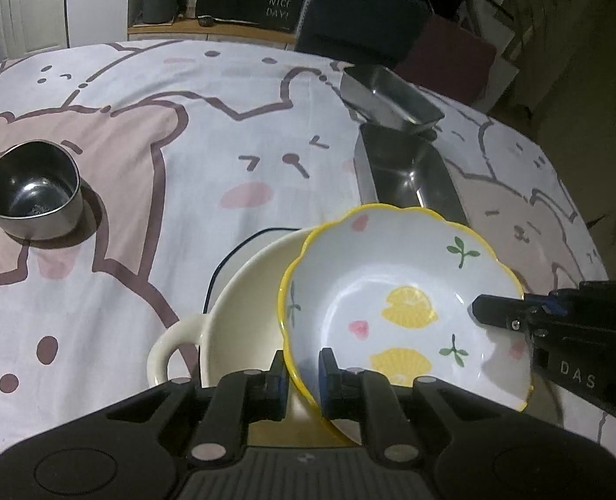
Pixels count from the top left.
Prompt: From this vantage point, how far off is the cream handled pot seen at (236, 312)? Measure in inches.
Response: 6.9 inches.

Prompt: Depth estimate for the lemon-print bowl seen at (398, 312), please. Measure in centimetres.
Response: 19.2 centimetres.

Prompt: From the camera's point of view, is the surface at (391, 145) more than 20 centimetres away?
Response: Yes.

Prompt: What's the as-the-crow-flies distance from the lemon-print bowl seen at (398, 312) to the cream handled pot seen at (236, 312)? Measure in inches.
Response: 3.8 inches.

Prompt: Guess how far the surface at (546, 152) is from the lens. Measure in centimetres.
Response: 234.5 centimetres.

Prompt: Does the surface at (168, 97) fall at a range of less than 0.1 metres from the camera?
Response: No.

